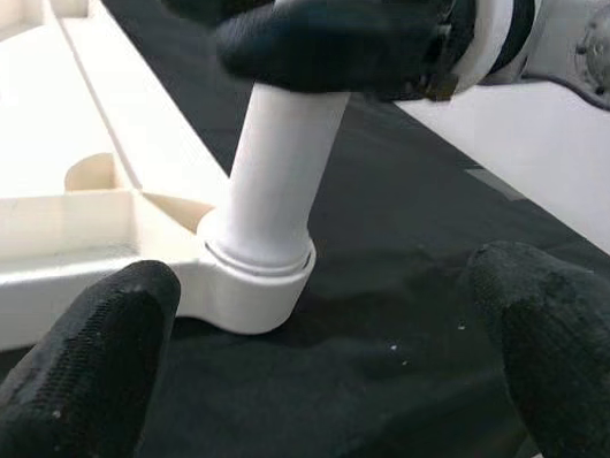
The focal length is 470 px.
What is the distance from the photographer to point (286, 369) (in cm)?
21.7

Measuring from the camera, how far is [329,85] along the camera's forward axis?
15.0cm

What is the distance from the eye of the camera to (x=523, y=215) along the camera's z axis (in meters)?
0.469

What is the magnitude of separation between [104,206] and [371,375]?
0.152 m

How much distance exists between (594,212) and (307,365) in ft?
1.318

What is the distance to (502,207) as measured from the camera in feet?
1.540

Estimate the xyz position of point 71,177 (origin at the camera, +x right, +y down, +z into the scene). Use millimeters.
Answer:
(-119, -26, 235)

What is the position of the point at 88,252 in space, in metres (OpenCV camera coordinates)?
(-0.106, 0.012, 0.225)

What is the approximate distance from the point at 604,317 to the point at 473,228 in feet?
1.166

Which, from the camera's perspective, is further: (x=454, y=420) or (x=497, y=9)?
(x=454, y=420)

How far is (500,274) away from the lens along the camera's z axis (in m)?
0.090

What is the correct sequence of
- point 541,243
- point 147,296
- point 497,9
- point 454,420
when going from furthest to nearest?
point 541,243 > point 454,420 > point 497,9 > point 147,296

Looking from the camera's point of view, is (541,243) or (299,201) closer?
(299,201)

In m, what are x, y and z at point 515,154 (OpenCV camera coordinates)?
(0.244, -0.087, 0.544)

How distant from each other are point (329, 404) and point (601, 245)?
0.400 meters

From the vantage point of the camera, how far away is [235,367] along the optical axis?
0.210m

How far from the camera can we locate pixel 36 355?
65 mm

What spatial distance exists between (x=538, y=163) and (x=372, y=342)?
379 mm

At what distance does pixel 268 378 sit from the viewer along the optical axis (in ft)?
0.691

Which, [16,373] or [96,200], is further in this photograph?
[96,200]

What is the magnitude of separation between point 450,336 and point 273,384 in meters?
0.117

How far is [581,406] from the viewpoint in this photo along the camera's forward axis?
6.6 cm

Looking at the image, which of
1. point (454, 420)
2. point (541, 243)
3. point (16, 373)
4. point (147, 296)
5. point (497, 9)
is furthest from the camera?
point (541, 243)
